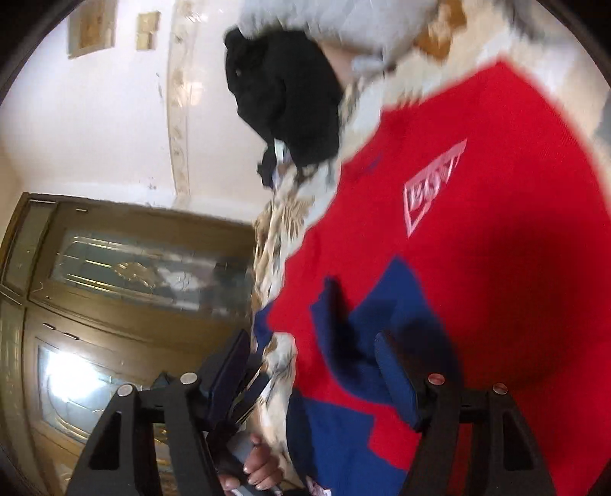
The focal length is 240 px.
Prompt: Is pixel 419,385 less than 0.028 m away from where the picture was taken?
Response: no

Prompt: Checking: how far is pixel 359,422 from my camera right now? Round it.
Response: around 0.19 m

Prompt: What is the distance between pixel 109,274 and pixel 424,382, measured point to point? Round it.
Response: around 1.45 m

